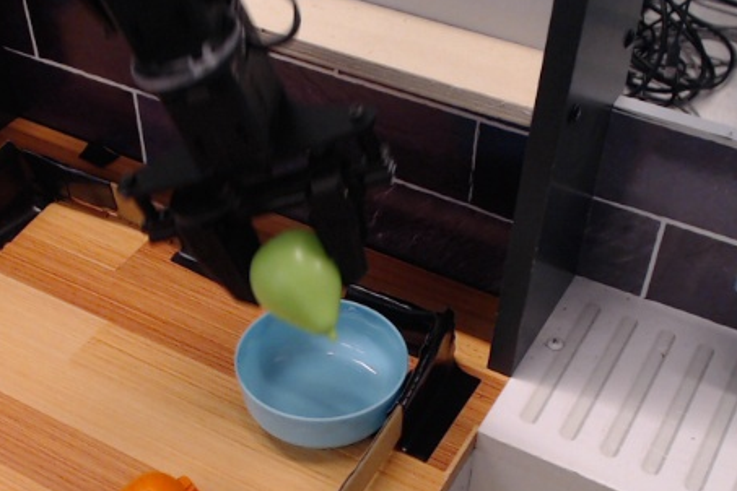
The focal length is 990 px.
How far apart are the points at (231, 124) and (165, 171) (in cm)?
4.3
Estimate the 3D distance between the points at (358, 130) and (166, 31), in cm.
7.3
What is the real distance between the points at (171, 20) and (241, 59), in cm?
3.3
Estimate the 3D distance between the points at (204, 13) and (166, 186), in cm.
7.3
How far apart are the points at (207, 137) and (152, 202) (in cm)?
4.9
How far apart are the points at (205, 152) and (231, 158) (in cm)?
0.9
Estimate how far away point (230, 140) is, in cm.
34.6
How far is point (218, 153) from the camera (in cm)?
35.1
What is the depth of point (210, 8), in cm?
32.0
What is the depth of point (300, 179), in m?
0.369
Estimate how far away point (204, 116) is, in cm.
33.9
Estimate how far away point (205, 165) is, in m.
0.355
